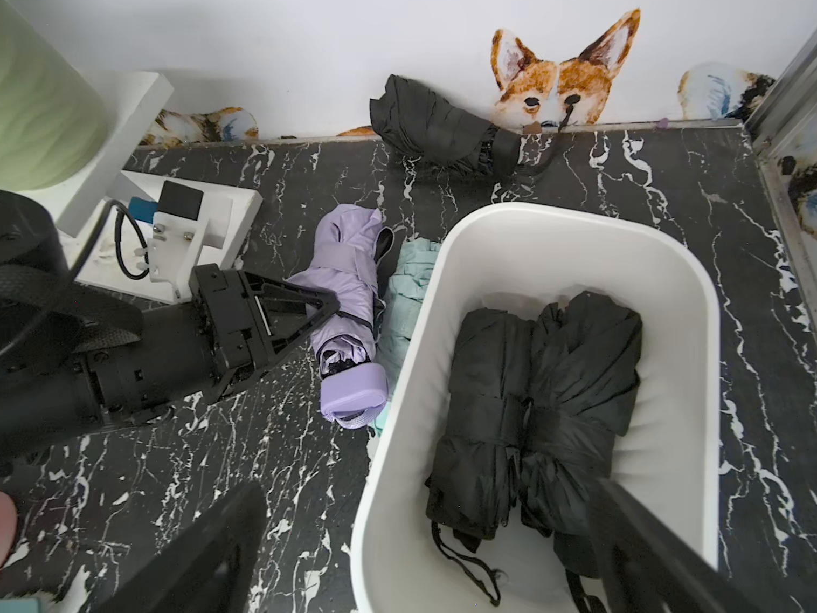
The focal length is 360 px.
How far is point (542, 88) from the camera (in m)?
0.437
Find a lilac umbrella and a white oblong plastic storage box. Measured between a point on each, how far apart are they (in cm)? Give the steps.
Lilac umbrella: at (343, 268), depth ≈ 32.4 cm
White oblong plastic storage box: at (523, 254), depth ≈ 27.9 cm
Difference across the image ≈ 14.9 cm
Depth difference = 32.4 - 27.9 = 4.5 cm
Distance = √(difference across the image² + depth difference²) = √(14.9² + 4.5²) = 15.6 cm
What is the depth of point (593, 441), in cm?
25.5
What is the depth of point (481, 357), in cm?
28.7
